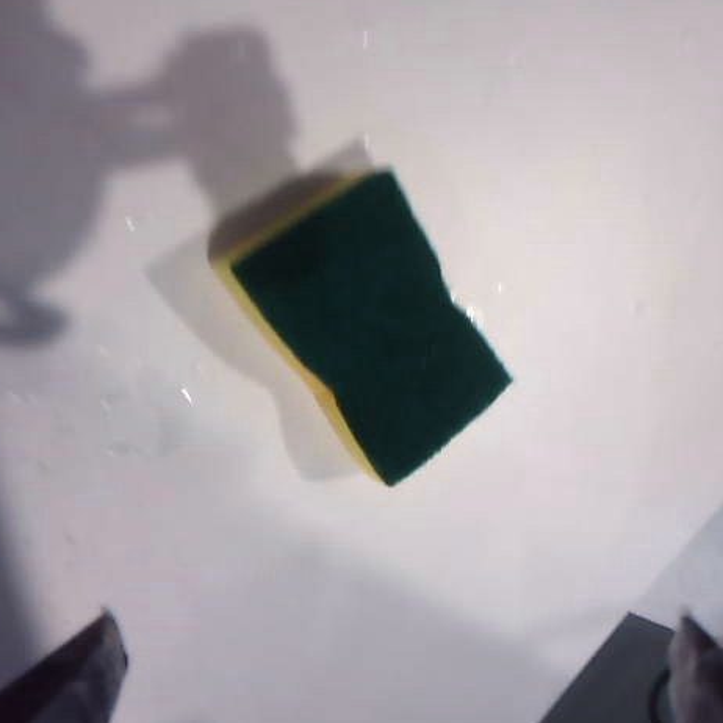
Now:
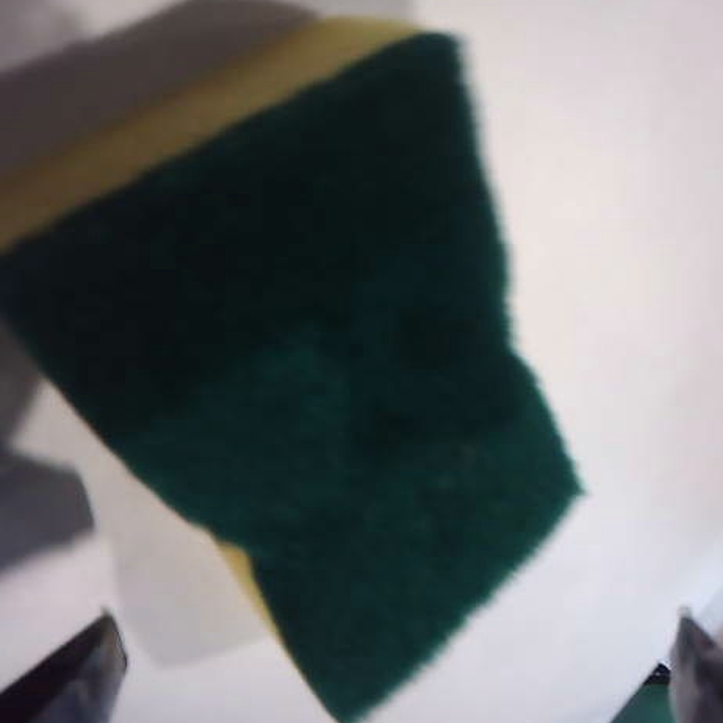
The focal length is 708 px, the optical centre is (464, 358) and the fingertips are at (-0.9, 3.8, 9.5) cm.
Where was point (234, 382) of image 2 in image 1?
[318, 304]
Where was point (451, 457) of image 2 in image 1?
[425, 350]
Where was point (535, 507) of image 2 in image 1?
[479, 382]
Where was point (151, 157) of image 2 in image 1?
[281, 228]
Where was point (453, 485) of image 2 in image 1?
[428, 365]
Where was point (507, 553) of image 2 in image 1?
[465, 404]
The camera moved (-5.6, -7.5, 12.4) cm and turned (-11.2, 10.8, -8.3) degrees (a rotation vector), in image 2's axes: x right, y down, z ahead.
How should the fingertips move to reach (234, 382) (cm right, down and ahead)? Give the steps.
In image 1: (318, 304)
Lens distortion: small
Without the rotation = (318, 304) rotated by (11.2, -10.8, 8.3) degrees = (184, 120)
Disparity in y = 120 - 382 = -262 px
Pixels from centre = 120 - 358 = -238 px
Depth = (focal length * move down - pixels from centre * move ahead) / disparity = (708 * (-7.5) - (-238) * 12.4) / (-262) = (-5310 - (-2951.2)) / (-262) = -2358.8 / (-262) = 9.0 cm
Right of the camera = (x - centre x) * depth / focal length = (234 - 464) * 9.0 / 708 = -2.9 cm
Down from the camera = (y - centre y) * depth / focal length = (382 - 358) * 9.0 / 708 = 0.3 cm
From the fingertips = (right, down, depth) - fingertips = (-2.9, 0.3, 9.0) - (-0.9, 3.8, 9.5) = (-2.0, -3.5, -0.5) cm
Would closing now pinch that exact spot? no
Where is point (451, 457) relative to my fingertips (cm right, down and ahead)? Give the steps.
In image 1: (425, 350)
Lens distortion: small
Without the rotation = (425, 350) rotated by (11.2, -10.8, 8.3) degrees = (298, 191)
Disparity in y = 191 - 457 = -266 px
Pixels from centre = 191 - 358 = -167 px
Depth = (focal length * move down - pixels from centre * move ahead) / disparity = (708 * (-7.5) - (-167) * 12.4) / (-266) = (-5310 - (-2070.8)) / (-266) = -3239.2 / (-266) = 12.2 cm
Right of the camera = (x - centre x) * depth / focal length = (451 - 464) * 12.2 / 708 = -0.2 cm
Down from the camera = (y - centre y) * depth / focal length = (457 - 358) * 12.2 / 708 = 1.7 cm
From the fingertips = (right, down, depth) - fingertips = (-0.2, 1.7, 12.2) - (-0.9, 3.8, 9.5) = (0.7, -2.1, 2.7) cm
Would closing now pinch that exact spot? no
